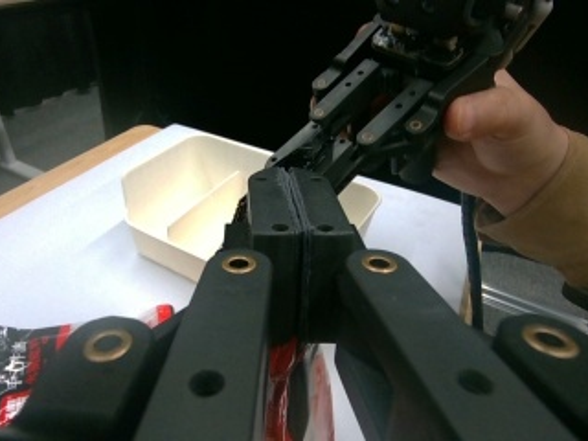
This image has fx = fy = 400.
am i right that point (463, 35) is further from camera than point (122, 118)
=> no
How far away from the viewer does point (386, 157) sit?
=> roughly 19.5 cm
What's the z-distance of point (175, 230) from the camera?
=> roughly 38.8 cm
Give me the range from the camera to point (8, 32).
=> roughly 186.7 cm
distance camera point (6, 52)
=> roughly 189.6 cm
I want to know how far point (291, 261) is from the camera.
=> roughly 8.6 cm
Please give distance of point (291, 261) from point (6, 52).
=> roughly 248.5 cm
